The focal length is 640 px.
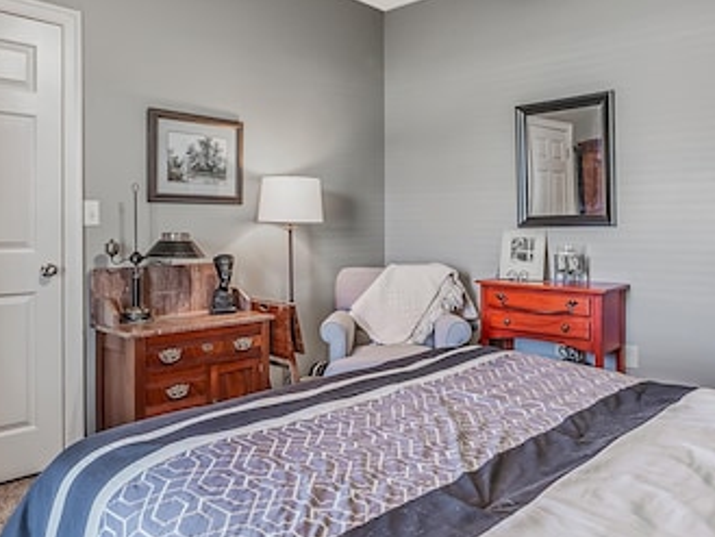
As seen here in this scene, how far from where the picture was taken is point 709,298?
3.17 meters

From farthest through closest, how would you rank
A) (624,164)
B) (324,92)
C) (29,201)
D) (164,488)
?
(324,92), (624,164), (29,201), (164,488)

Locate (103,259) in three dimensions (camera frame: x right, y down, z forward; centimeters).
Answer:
(-122, -5, 310)

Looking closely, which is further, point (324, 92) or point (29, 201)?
point (324, 92)

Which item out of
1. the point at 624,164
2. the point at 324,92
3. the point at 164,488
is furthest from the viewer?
the point at 324,92

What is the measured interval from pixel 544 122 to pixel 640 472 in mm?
2849

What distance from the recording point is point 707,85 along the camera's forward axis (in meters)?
3.13

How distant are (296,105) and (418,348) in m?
1.68

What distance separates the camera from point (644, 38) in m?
3.32

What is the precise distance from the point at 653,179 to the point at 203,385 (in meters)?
2.51

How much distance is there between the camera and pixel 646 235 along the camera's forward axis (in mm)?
3373

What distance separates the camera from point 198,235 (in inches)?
136

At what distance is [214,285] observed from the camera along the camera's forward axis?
348cm

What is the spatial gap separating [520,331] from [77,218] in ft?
7.60

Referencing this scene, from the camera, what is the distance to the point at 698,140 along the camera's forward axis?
317 centimetres

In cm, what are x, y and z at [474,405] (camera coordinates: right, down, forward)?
(31, 36, 172)

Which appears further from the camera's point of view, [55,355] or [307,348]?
[307,348]

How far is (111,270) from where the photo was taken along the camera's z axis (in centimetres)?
311

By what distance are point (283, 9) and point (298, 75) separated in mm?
391

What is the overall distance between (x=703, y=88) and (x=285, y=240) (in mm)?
2407

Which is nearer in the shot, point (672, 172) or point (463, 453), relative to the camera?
point (463, 453)

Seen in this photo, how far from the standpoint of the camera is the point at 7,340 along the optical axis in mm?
2820

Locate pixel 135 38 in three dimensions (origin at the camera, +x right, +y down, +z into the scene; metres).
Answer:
(-1.10, -1.15, 3.18)
